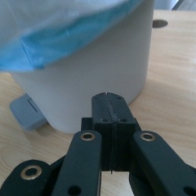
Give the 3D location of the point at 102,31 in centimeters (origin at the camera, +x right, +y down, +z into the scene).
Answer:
(0.3, -5.2, 13.8)

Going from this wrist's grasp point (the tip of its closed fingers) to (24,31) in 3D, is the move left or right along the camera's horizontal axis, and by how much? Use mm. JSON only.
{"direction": "left", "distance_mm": 54}

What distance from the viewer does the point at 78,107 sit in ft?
0.661

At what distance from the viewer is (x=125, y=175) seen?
19.4 centimetres

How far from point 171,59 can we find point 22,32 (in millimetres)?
280

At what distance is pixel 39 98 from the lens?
19.0cm

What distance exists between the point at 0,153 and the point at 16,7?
0.200 meters

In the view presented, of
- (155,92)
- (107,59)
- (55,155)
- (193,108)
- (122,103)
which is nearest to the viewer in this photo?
(122,103)

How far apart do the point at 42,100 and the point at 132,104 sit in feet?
0.435

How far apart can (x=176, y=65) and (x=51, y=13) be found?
0.851ft

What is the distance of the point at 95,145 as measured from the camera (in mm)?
68

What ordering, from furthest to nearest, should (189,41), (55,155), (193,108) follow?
(189,41)
(193,108)
(55,155)

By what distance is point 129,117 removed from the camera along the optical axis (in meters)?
0.086

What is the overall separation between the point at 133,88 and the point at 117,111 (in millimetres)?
162

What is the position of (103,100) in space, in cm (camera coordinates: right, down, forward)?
(0.3, 0.2, 11.2)

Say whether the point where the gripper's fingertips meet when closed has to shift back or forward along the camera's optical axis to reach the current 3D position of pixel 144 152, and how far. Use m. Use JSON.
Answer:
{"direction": "back", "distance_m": 0.048}

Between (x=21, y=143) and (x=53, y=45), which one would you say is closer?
(x=53, y=45)

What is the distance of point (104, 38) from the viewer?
0.163 m

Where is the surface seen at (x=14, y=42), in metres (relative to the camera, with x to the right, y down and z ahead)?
(-0.058, -0.039, 0.120)

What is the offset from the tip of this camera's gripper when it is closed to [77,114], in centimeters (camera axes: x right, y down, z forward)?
(-2.9, 1.1, 9.7)

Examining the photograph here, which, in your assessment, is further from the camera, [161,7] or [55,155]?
[161,7]

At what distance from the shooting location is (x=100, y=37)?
0.158 m

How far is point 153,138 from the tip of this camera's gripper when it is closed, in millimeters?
44

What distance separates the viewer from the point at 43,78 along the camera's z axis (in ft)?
0.539

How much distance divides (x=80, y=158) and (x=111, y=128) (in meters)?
0.026

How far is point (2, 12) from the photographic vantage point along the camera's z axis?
0.108 metres

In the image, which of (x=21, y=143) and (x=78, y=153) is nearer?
(x=78, y=153)
